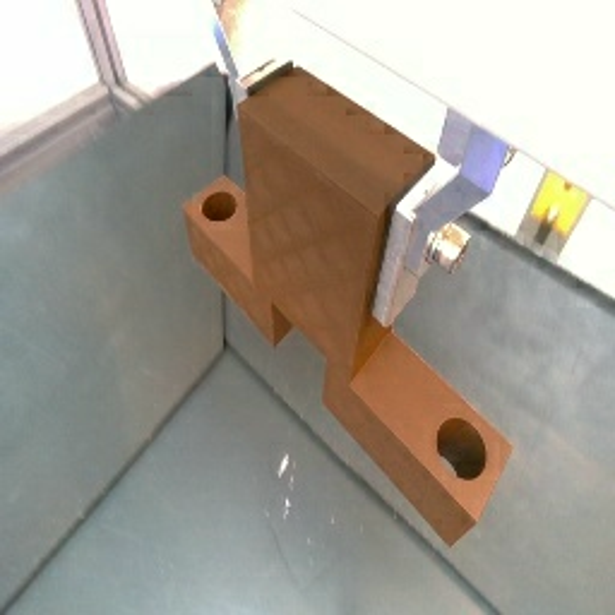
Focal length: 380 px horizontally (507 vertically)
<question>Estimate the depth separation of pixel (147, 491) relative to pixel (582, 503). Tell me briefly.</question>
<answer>Around 8.0 centimeters deeper.</answer>
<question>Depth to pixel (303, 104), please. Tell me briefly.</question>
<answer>13.6 centimeters from the camera.</answer>
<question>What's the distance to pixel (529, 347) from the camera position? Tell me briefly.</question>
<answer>Its depth is about 28.8 centimeters.</answer>
